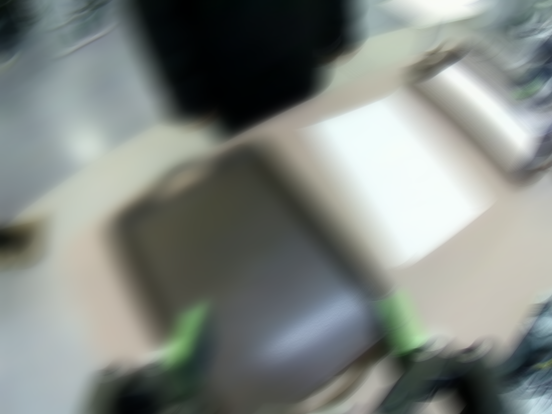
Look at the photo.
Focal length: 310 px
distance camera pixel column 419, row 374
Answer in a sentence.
That's 8 cm.
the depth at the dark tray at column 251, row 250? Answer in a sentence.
I'd estimate 45 cm.
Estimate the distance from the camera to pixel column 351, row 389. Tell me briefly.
34 cm from the camera.
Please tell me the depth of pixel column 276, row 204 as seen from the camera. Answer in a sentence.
Its depth is about 48 cm.
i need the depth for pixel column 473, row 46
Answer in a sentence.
Pixel column 473, row 46 sits about 201 cm away.
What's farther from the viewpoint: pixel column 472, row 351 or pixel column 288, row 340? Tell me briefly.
Pixel column 288, row 340.
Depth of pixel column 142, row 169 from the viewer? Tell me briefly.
Around 154 cm.
